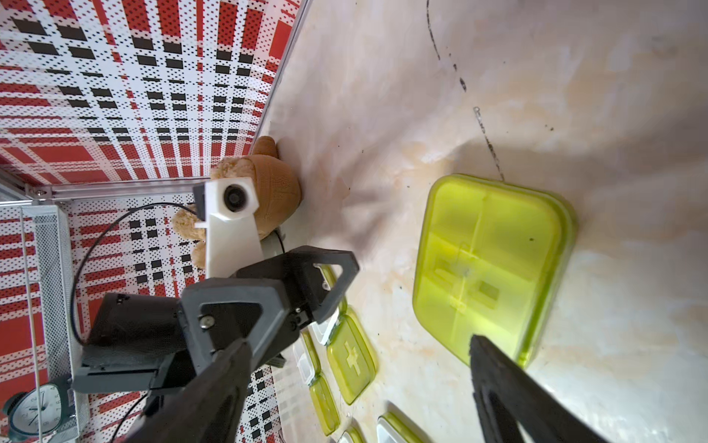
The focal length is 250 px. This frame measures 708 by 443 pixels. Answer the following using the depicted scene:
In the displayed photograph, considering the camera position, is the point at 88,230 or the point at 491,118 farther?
the point at 88,230

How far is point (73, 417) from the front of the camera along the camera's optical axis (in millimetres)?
540

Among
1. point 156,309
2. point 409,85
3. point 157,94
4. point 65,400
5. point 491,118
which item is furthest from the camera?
point 65,400

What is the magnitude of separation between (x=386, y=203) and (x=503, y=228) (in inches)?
4.36

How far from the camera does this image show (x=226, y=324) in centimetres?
16.1

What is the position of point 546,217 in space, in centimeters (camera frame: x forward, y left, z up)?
(10.2, -7.9, 0.2)

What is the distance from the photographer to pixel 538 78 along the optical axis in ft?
0.376

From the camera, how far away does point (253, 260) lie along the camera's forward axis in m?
0.230

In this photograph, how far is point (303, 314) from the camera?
0.233 meters

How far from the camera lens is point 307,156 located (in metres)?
0.339

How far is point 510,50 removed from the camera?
0.402ft

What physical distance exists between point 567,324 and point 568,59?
11.1 cm

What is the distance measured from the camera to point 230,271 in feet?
0.702

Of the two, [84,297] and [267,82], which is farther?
[84,297]

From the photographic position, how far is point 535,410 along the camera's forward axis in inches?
2.58

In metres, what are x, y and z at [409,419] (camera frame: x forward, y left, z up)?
(0.229, -0.051, -0.168)

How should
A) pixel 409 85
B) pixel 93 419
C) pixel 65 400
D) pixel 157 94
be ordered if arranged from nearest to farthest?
1. pixel 409 85
2. pixel 157 94
3. pixel 65 400
4. pixel 93 419

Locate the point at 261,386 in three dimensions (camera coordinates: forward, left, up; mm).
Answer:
(770, 284, -469)

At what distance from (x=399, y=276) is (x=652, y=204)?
5.94 inches

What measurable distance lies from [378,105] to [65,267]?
0.796 m

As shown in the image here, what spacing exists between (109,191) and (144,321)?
670 millimetres

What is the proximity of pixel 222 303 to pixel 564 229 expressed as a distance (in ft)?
0.614

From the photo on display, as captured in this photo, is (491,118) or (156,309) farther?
(156,309)
